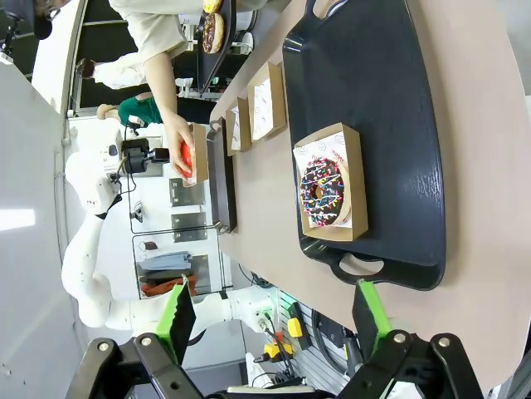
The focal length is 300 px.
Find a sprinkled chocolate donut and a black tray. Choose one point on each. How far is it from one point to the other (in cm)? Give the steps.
Sprinkled chocolate donut: at (321, 180), depth ≈ 38.9 cm
Black tray: at (354, 70), depth ≈ 35.7 cm
Difference across the image ≈ 15.1 cm
Depth difference = 38.9 - 35.7 = 3.2 cm
Straight-line distance = sqrt(difference across the image^2 + depth difference^2) = sqrt(15.1^2 + 3.2^2) = 15.4 cm
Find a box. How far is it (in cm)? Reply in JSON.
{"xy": [271, 72], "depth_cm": 55.6}
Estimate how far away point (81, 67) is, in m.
2.106
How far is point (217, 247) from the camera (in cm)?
465.6
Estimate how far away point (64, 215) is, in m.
3.701
